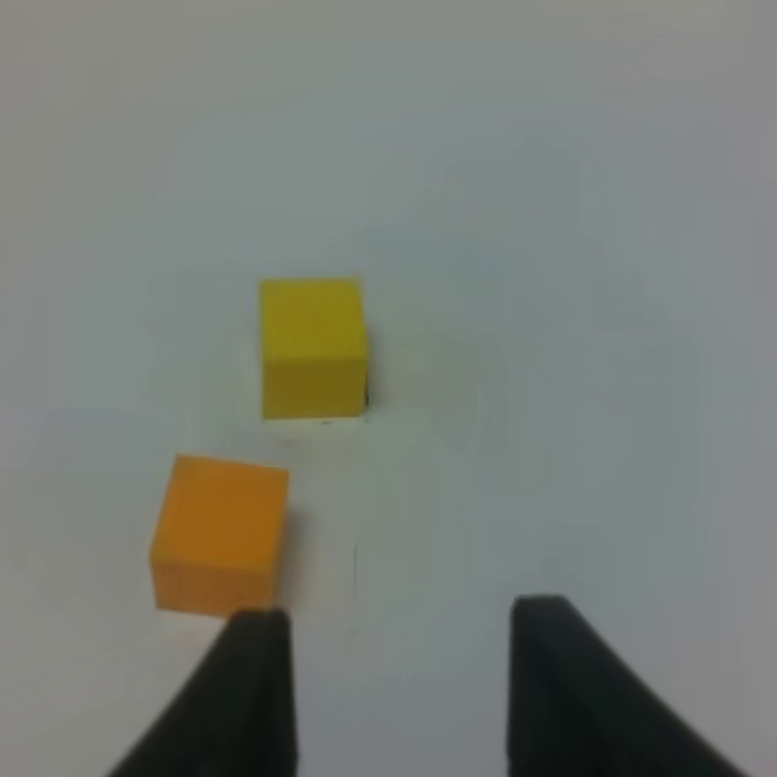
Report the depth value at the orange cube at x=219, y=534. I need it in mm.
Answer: approx. 354 mm
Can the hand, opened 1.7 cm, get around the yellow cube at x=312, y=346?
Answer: no
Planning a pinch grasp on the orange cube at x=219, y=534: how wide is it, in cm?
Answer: approx. 4.2 cm
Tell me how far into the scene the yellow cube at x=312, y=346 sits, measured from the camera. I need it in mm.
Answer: approx. 402 mm
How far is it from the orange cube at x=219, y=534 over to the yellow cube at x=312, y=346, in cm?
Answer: approx. 8.5 cm
